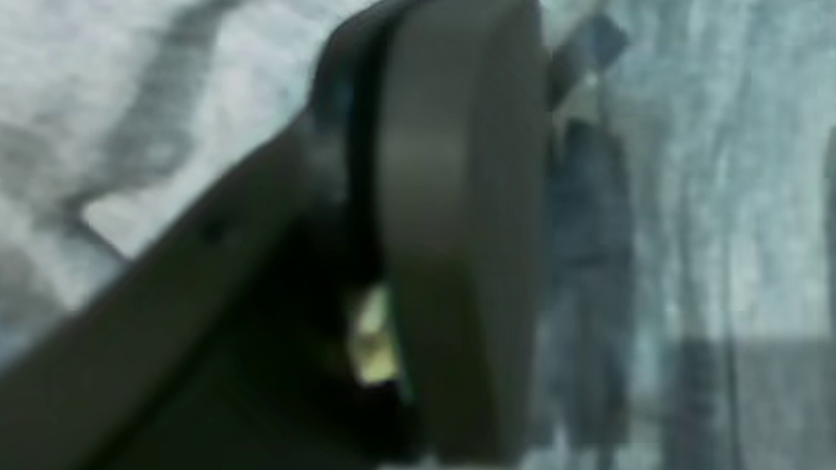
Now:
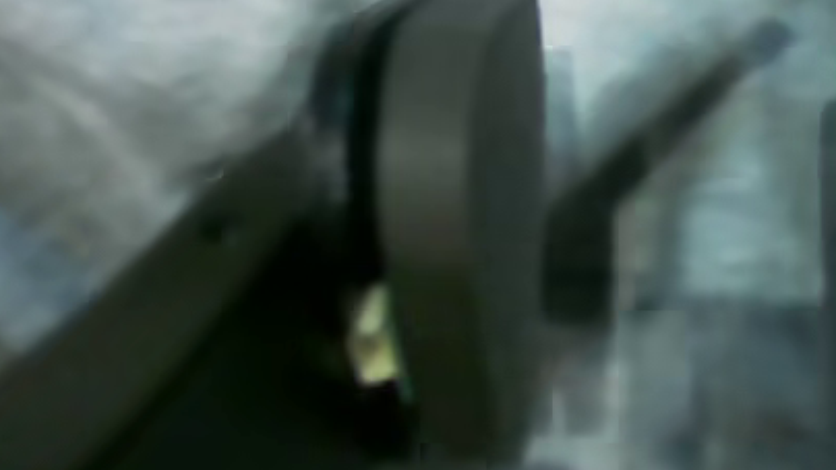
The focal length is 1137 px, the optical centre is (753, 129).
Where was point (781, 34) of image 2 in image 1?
[617, 38]
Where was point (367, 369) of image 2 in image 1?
on the gripper
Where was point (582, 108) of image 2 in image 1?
hidden
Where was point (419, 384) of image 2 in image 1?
on the gripper
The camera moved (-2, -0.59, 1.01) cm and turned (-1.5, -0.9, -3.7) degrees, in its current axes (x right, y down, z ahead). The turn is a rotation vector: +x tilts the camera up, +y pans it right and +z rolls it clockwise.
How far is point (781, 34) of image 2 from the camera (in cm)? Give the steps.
In image 1: (617, 38)
Lens distortion: small
Corrected for the turn = (617, 38) rotated by (1.5, 0.9, 3.7) degrees = (642, 0)
Shift in x = 642 − 781 = -139 px
Pixels from centre = 642 − 753 = -111 px
Depth = (focal length × move right − pixels from centre × move ahead) / shift = (1137 × (-2) − (-111) × 1.01) / (-139) = (-2274 − (-112.11)) / (-139) = -2161.89 / (-139) = 15.6 cm
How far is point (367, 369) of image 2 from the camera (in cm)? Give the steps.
In image 1: it moves with the camera, so can't triangulate
Estimated depth ≈ 9.0 cm
